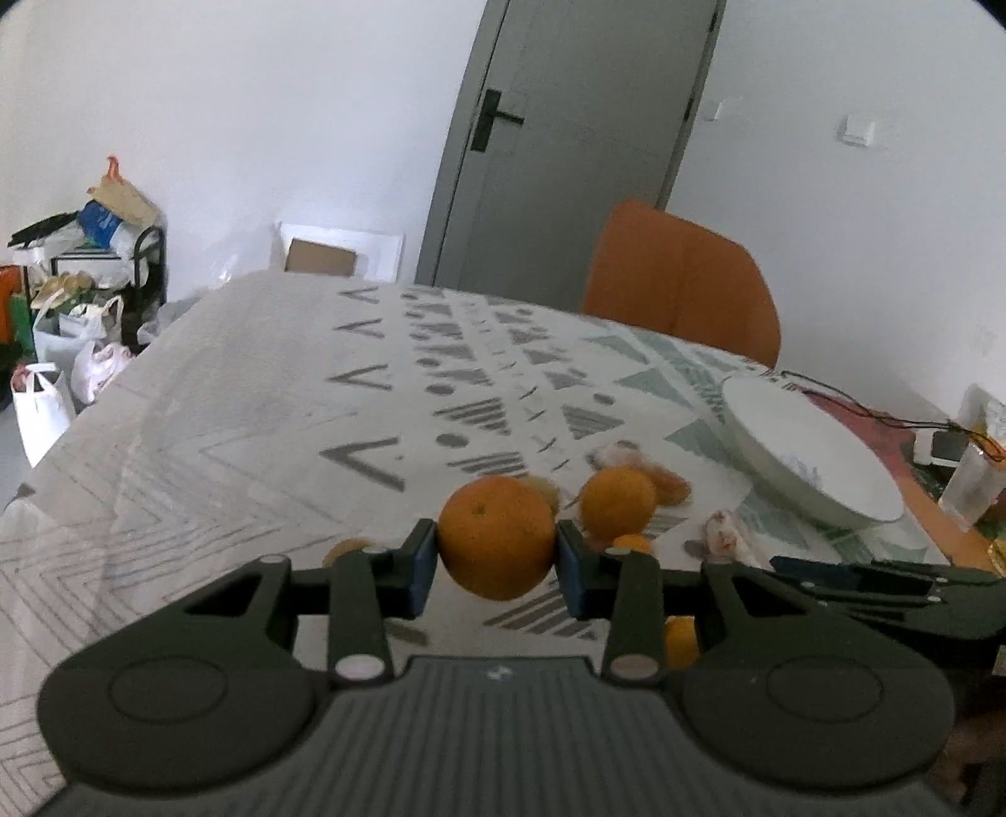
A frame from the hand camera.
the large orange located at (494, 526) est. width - 35 millimeters
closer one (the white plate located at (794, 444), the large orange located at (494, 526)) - the large orange
